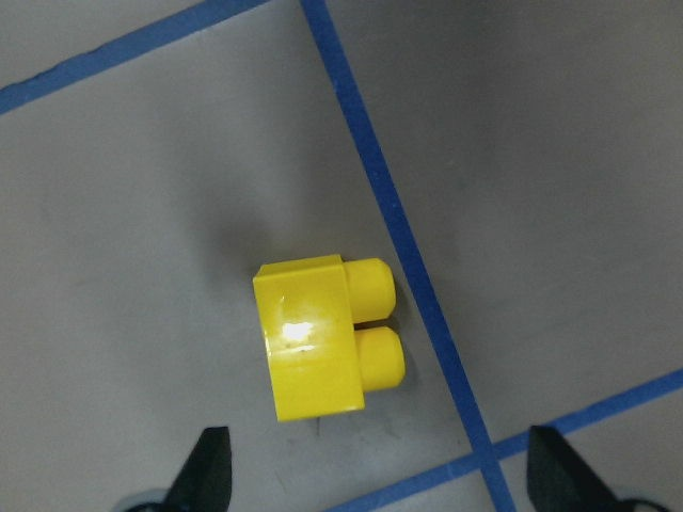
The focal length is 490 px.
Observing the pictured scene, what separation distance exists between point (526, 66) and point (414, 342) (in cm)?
13.2

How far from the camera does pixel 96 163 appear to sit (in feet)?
0.692

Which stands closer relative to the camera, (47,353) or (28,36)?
(28,36)

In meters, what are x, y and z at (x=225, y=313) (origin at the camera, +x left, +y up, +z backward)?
(0.055, -0.026, -0.225)

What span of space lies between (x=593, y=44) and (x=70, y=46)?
220 millimetres

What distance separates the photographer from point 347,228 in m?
0.220

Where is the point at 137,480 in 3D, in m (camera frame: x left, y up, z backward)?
(0.101, -0.109, -0.238)

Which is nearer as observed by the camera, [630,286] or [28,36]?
[28,36]

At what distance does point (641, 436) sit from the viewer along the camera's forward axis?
0.802 ft

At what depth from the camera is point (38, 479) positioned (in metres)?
0.236

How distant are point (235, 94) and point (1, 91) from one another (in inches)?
3.79

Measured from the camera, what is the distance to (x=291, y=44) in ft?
0.677

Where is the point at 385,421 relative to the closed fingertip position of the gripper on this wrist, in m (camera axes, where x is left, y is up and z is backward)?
(-0.007, -0.022, -0.077)

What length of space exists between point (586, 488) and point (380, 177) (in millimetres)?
142

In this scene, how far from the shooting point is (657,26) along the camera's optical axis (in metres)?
0.211

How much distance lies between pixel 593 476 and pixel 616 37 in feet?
0.601

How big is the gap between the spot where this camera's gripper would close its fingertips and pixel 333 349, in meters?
0.046

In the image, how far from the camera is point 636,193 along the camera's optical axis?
223mm

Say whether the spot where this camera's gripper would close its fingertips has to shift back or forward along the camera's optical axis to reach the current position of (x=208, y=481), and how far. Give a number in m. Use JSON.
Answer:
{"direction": "back", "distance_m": 0.039}

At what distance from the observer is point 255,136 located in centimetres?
21.2

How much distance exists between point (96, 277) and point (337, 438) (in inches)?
5.29

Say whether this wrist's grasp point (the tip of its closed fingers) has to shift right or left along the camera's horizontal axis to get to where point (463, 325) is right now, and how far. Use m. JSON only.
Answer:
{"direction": "right", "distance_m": 0.043}

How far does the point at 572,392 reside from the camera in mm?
238

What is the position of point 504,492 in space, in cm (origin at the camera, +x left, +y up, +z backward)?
(-7.9, -11.9, -24.6)

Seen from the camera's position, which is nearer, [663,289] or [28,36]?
[28,36]
